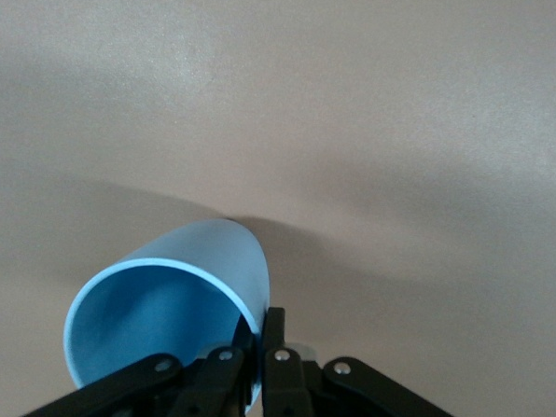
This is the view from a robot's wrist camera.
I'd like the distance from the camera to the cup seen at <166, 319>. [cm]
18.6 cm
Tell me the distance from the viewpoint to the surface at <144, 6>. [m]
0.213 m
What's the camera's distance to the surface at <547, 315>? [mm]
248 mm
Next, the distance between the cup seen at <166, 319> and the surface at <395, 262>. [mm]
150 mm
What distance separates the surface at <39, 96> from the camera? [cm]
22.9 cm
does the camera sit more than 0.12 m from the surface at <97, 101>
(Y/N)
Y
